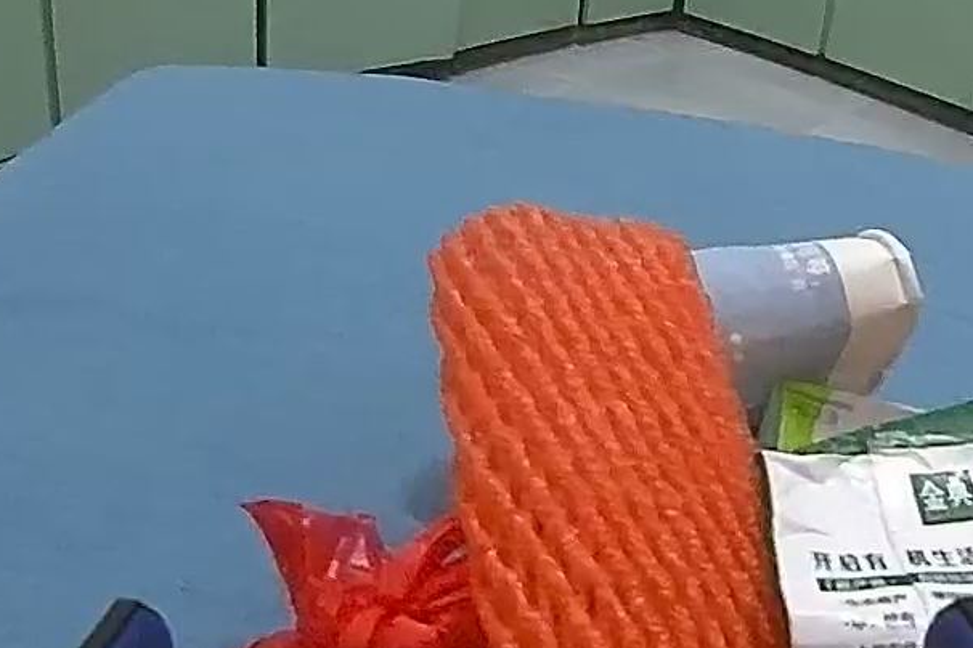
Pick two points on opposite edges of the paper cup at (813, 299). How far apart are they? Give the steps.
Real size ~ 4.0 cm
Opposite edges: (799, 242), (837, 392)
Size in pixels = sqrt((837 - 799)**2 + (392 - 242)**2) = 155 px
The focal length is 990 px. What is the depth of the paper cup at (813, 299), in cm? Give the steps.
Depth = focal length * real size / size in pixels = 990 * 4.0 / 155 = 25.5 cm
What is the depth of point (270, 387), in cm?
29.3
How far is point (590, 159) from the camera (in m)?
0.462
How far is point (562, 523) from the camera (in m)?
0.166
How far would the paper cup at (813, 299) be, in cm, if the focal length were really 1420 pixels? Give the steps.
Depth = focal length * real size / size in pixels = 1420 * 4.0 / 155 = 36.6 cm
